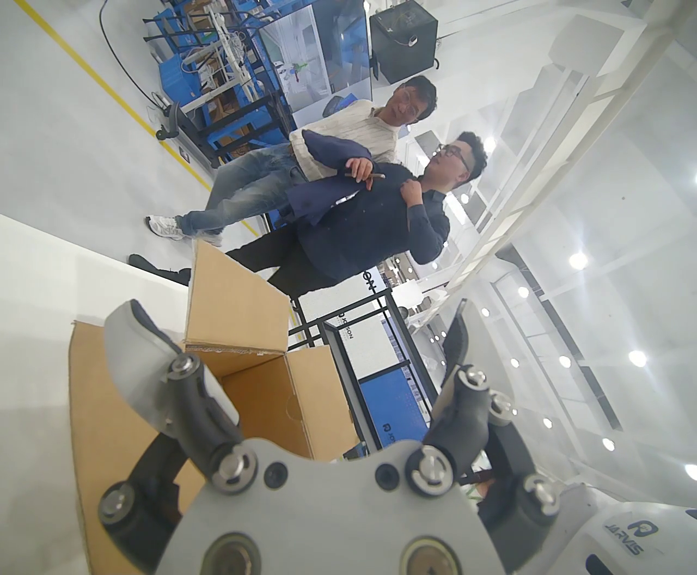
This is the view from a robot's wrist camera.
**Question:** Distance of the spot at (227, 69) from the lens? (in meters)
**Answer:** Approximately 2.45 m.

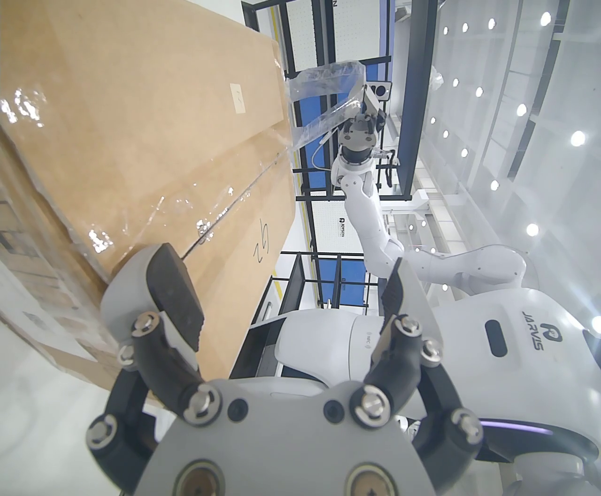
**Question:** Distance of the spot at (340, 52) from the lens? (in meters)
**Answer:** Approximately 2.24 m.

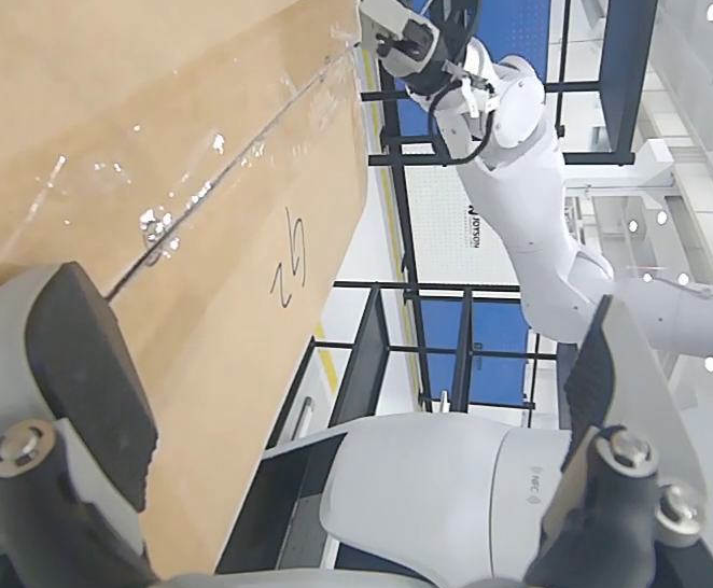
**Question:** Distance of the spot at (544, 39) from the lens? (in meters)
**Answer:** Approximately 2.74 m.

